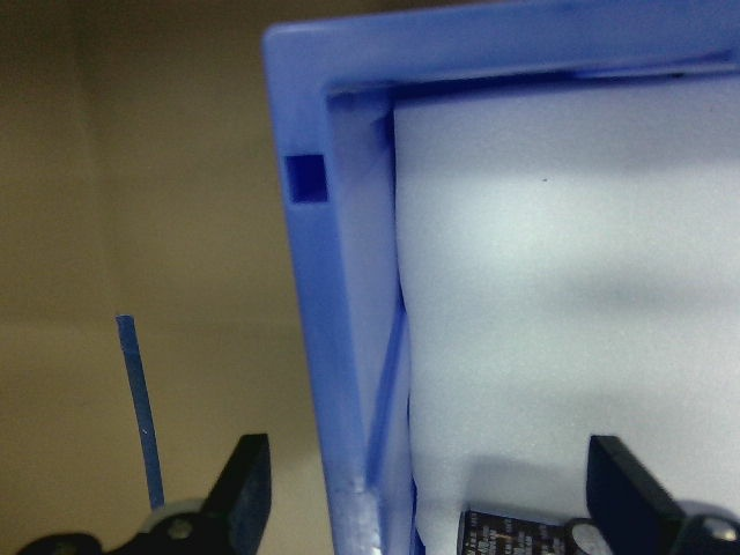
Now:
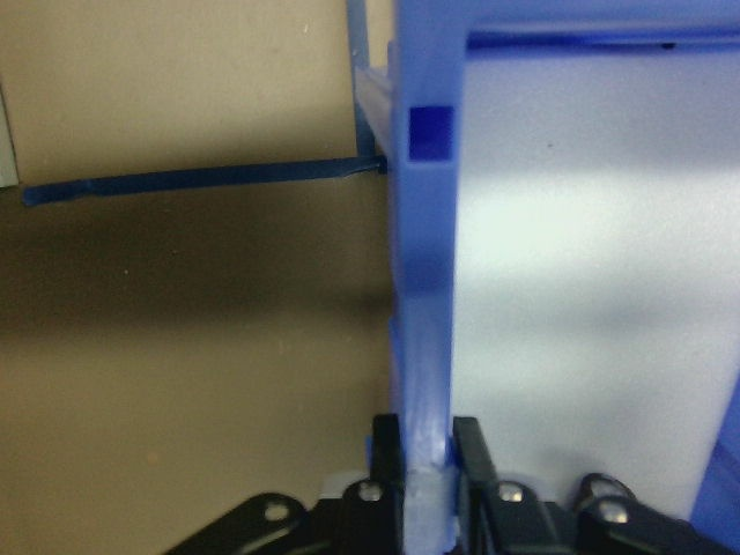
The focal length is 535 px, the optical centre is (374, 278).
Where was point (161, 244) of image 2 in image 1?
out of view
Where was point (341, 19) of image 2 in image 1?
out of view
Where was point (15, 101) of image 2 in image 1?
out of view
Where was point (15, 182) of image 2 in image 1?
out of view
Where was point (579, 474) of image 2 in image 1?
out of view
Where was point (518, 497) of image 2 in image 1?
on the gripper
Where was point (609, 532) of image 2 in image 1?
on the gripper
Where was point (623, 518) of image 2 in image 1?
on the gripper
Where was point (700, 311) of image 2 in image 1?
out of view
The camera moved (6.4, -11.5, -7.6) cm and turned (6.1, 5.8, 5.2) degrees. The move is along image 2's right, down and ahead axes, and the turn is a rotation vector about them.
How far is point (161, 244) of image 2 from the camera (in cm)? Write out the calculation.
Same point in image 1: out of view, so can't triangulate
Depth by eye ~ 29.4 cm
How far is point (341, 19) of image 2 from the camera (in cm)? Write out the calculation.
Same point in image 1: out of view, so can't triangulate
Depth by eye ~ 26.8 cm
